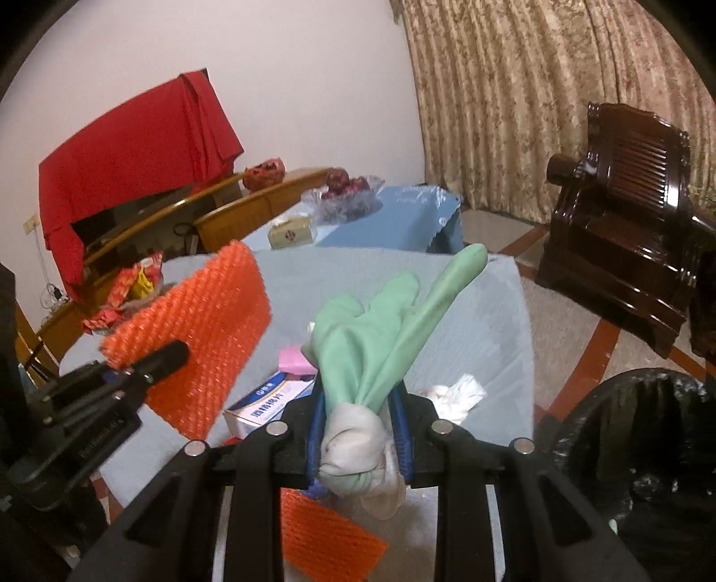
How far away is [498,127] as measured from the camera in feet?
5.089

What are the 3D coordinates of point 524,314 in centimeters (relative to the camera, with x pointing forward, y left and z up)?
(31.9, -22.0, -1.1)

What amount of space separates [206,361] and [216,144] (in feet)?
4.486

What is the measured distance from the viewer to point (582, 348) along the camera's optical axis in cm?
79.4

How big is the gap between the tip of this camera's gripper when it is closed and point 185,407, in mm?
130

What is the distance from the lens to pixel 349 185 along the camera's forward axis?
776 millimetres

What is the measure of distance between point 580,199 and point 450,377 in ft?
3.887

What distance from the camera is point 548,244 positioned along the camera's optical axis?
1.013 meters

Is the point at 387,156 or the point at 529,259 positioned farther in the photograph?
the point at 387,156

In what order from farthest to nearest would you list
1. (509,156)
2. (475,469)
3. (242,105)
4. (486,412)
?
(509,156) > (242,105) > (486,412) > (475,469)

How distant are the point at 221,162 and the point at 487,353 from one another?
1.410 m

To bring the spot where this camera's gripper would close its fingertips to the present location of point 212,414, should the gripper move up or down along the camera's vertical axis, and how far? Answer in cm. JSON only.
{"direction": "down", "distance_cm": 4.6}

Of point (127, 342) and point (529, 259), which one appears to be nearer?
point (127, 342)

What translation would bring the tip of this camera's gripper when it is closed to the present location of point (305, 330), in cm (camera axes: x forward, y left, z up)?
(28.0, 8.0, 0.0)

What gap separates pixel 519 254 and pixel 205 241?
68.25 inches

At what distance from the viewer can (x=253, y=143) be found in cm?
147.6

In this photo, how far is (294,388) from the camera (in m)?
0.252

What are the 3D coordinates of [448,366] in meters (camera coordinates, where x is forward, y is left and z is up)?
(0.300, -0.104, -0.070)

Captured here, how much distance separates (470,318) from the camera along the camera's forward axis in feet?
1.156

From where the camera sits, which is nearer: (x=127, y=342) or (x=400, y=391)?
(x=400, y=391)

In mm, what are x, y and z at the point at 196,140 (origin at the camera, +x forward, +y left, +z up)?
(1001, 800, 814)

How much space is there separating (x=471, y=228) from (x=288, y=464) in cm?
199.6

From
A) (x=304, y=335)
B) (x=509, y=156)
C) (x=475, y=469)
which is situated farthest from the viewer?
(x=509, y=156)

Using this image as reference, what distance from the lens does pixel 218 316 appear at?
0.184m

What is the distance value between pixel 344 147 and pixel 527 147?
1383mm

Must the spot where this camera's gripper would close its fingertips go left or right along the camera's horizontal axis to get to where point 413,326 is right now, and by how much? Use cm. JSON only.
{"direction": "right", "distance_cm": 2.1}

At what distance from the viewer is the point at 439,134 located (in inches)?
79.64
